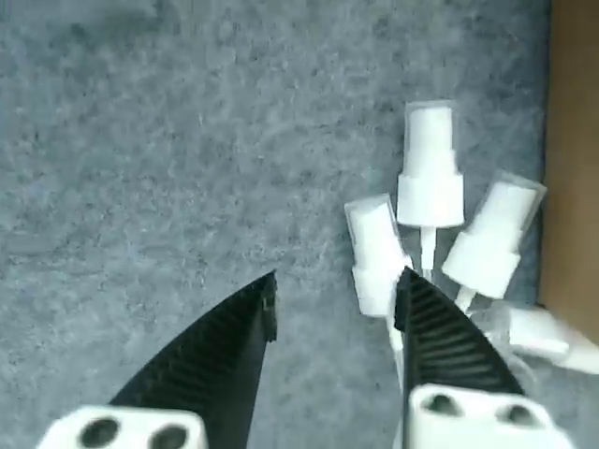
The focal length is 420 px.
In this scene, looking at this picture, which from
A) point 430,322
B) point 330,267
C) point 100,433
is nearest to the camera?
point 100,433

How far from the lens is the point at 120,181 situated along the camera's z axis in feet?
0.541

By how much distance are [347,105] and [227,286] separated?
85 millimetres

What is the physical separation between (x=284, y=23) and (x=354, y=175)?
6.0 centimetres

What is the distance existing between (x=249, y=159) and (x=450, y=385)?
4.25 inches

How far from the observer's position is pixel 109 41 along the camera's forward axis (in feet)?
0.508

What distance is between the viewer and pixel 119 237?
0.170 metres

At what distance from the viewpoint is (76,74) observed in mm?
158

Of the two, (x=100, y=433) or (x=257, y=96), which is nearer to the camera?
(x=100, y=433)

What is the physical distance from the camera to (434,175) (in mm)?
141

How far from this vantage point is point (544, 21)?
14.7cm

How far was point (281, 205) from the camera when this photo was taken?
164mm

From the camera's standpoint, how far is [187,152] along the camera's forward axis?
16.1 cm

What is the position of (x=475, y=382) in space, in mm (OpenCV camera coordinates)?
(35, 31, 83)

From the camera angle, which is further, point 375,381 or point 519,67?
point 375,381

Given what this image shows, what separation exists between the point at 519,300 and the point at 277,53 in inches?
5.21

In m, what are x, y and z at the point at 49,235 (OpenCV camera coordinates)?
(-0.100, 0.004, 0.171)
